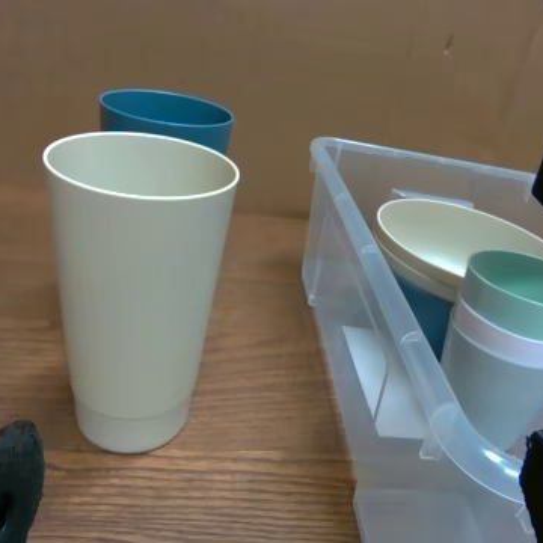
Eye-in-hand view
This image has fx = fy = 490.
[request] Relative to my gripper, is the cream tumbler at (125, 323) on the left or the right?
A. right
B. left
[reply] B
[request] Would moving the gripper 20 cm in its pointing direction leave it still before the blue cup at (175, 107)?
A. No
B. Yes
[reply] B
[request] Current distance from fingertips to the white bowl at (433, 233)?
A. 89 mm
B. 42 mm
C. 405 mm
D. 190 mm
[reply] C
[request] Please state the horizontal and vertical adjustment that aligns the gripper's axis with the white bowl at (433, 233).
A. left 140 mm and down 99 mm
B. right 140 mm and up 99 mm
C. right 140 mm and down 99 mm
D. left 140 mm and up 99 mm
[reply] C
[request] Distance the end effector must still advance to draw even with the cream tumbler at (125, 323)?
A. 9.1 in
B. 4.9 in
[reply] B
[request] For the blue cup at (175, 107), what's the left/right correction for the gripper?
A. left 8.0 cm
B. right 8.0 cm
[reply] A
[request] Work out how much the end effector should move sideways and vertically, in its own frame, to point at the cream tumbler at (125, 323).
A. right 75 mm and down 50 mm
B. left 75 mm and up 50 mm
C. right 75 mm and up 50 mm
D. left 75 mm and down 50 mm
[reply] D
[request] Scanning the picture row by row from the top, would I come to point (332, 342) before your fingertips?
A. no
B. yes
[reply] B
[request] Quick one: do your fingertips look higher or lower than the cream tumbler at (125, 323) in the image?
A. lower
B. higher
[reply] A
